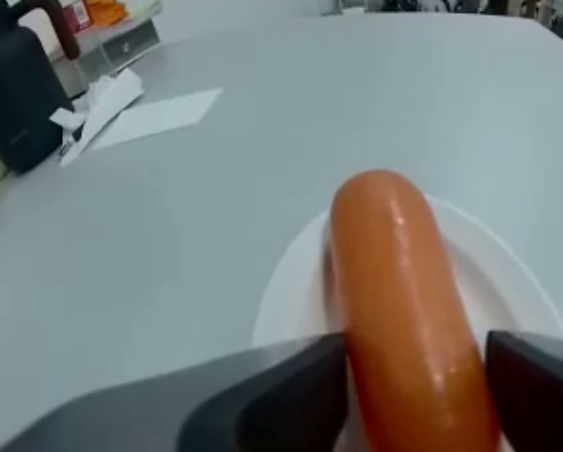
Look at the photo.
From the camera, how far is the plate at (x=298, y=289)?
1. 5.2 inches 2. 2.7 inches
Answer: 1
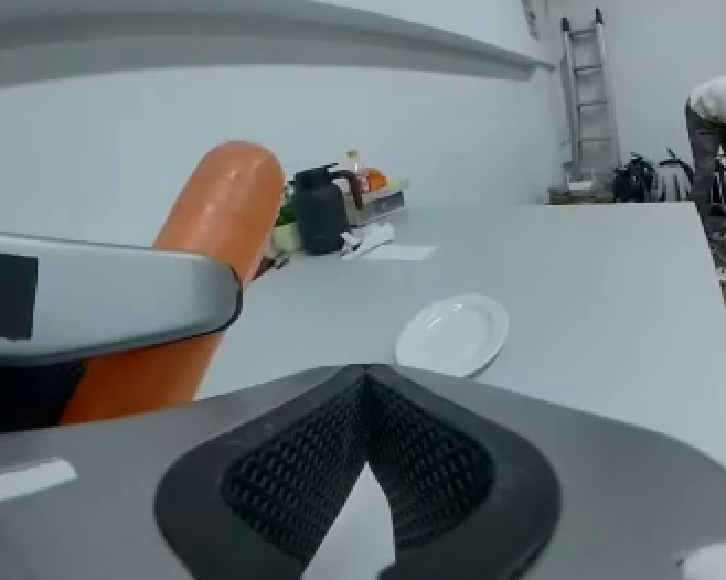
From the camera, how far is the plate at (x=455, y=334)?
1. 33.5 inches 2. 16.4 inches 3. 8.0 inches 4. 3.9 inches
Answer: 2
